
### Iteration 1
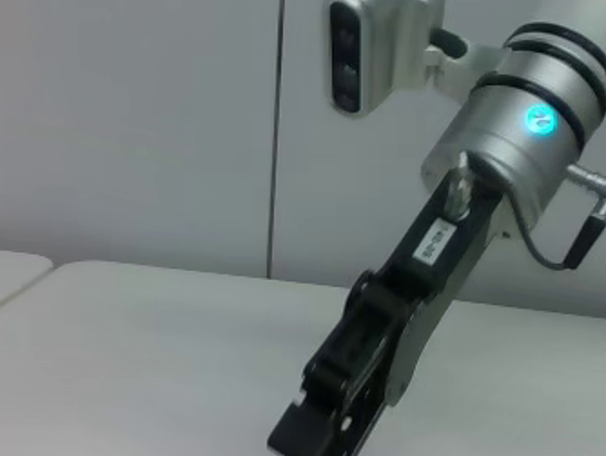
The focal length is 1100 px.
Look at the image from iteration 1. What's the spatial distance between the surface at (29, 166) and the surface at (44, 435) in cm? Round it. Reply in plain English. 36 centimeters
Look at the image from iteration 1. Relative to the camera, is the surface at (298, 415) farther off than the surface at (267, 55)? No.

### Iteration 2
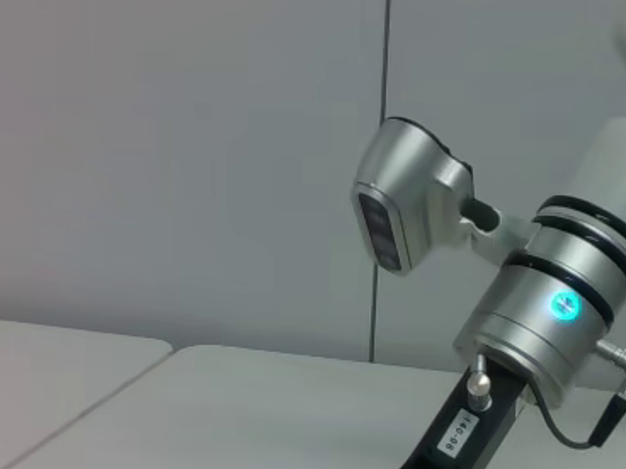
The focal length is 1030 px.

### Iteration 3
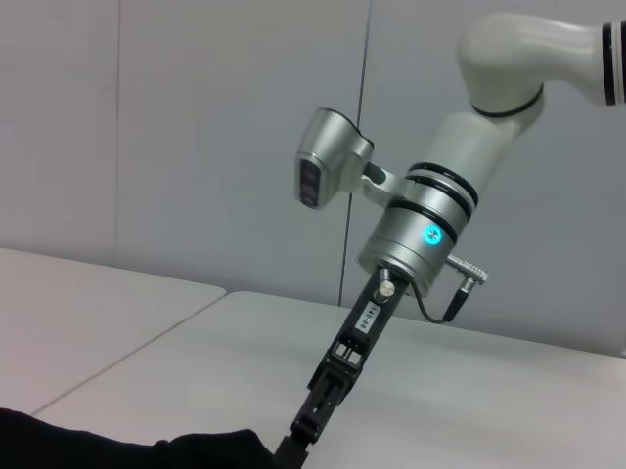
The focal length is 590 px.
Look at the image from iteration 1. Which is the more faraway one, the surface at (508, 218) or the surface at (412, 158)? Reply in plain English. The surface at (412, 158) is deeper.
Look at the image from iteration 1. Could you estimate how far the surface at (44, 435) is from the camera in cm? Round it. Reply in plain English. Close to 60 centimeters.

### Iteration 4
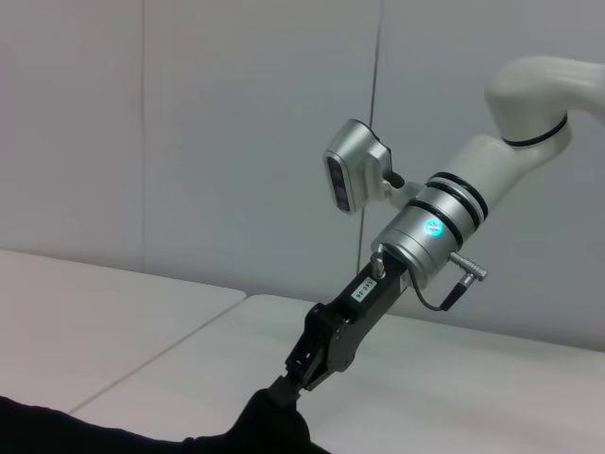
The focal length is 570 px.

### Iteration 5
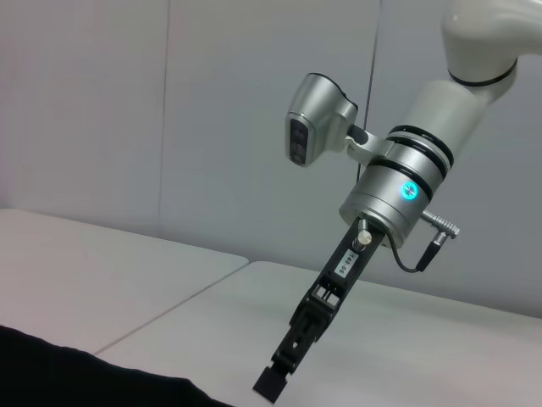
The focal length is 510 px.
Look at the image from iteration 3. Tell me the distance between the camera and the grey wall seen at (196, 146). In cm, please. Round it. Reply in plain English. 92 centimeters from the camera.

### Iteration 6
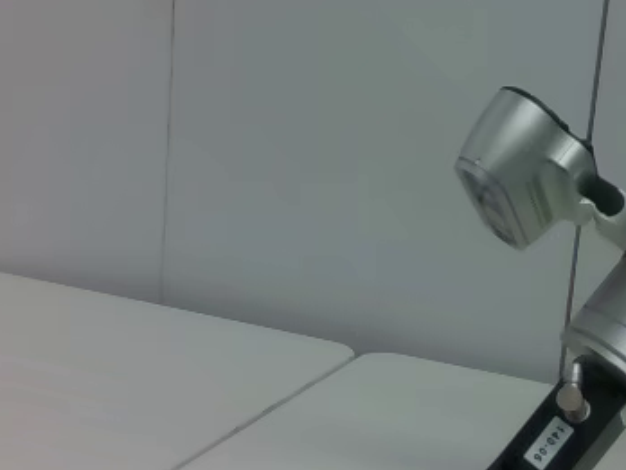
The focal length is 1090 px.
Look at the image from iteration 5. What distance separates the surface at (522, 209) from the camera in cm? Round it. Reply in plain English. Somewhere near 80 centimeters.
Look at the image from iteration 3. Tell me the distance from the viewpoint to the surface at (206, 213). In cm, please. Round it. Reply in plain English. Looks like 94 centimeters.
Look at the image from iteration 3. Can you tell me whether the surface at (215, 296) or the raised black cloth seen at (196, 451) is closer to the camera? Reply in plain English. It looks like the raised black cloth seen at (196, 451) is nearer.
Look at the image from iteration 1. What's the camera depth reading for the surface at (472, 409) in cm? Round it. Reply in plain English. 67 centimeters, roughly.
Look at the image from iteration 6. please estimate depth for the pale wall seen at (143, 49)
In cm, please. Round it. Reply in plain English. Roughly 101 centimeters from the viewpoint.
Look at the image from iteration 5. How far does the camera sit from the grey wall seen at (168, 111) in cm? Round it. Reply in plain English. That's 98 centimeters.
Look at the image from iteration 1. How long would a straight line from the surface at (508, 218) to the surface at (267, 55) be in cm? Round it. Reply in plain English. It's about 40 centimeters.
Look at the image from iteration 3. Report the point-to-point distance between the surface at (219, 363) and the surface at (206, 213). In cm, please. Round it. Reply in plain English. My estimate is 34 centimeters.
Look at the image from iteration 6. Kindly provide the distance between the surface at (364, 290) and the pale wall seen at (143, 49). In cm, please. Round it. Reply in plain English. About 30 centimeters, straight-line.
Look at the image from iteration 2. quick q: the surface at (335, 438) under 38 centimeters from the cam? No.
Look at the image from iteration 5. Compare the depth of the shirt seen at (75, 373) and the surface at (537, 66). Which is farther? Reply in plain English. The surface at (537, 66) lies farther out.
